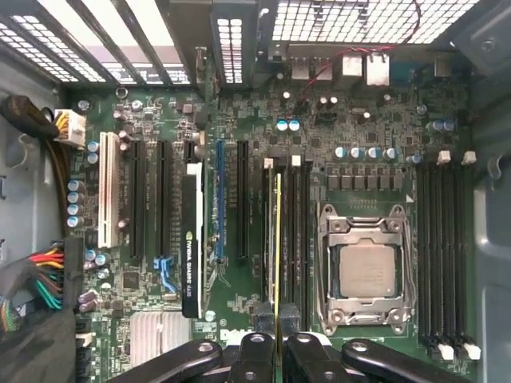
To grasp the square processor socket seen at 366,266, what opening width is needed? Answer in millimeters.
44 mm
